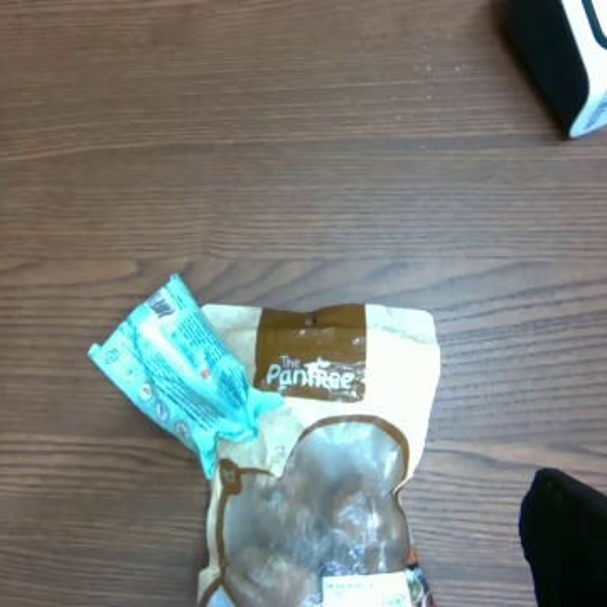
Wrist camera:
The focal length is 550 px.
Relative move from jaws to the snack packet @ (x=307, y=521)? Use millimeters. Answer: 40 millimetres to the right, 179 millimetres down, 158 millimetres forward.
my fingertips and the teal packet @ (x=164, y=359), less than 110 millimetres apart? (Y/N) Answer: N.
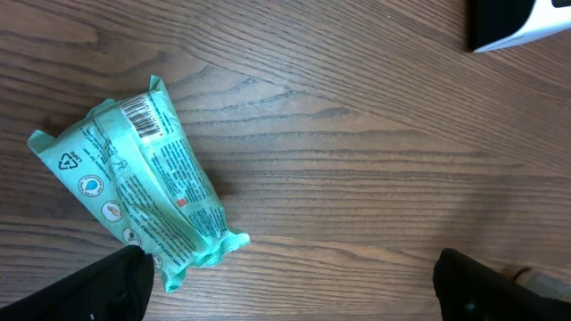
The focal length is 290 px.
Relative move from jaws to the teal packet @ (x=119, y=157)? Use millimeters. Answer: 94 millimetres to the left, 2 millimetres up, 78 millimetres forward.
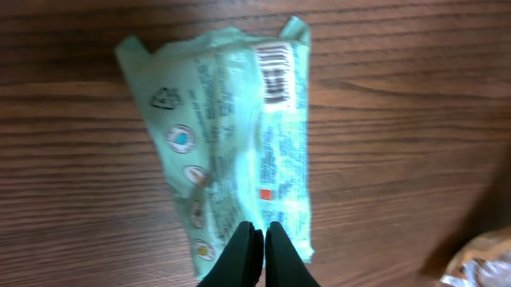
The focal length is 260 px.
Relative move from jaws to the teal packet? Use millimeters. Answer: 15 millimetres to the left, 46 millimetres up, 41 millimetres forward.
